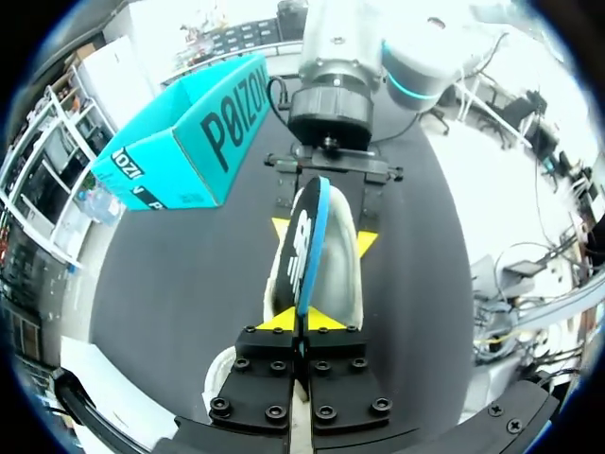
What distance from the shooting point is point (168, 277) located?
0.25 metres

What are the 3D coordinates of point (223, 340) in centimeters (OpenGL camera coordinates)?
(-9.9, -13.4, -20.8)

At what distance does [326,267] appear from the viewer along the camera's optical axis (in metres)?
0.14

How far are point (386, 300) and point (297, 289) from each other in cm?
15.8

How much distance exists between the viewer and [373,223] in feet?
0.63

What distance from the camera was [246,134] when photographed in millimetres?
357

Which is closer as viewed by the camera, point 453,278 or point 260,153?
point 453,278

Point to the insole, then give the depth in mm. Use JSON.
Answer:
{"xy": [311, 237], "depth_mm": 100}

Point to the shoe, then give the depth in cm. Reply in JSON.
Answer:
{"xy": [349, 274], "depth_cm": 13.6}

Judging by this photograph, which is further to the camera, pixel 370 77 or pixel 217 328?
pixel 217 328

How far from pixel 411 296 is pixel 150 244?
1.394ft

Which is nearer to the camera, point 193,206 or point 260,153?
point 193,206

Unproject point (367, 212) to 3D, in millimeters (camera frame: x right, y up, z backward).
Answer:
(65, 20, -193)

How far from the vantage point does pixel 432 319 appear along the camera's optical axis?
19.6 cm

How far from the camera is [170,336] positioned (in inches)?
8.26

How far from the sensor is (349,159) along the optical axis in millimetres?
180

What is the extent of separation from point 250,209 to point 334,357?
0.859 ft

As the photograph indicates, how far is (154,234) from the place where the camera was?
298 mm

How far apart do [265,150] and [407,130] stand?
1.078ft
